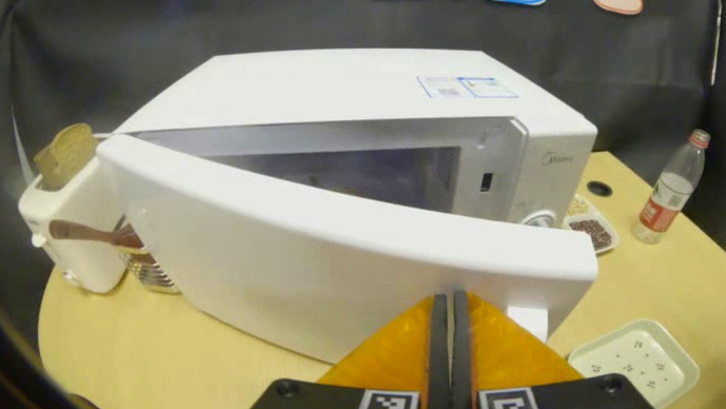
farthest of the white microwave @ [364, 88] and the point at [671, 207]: The point at [671, 207]
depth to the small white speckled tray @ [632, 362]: 26.4 centimeters
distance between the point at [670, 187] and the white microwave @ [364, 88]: 45.8 centimeters
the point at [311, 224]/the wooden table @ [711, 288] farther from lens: The wooden table @ [711, 288]
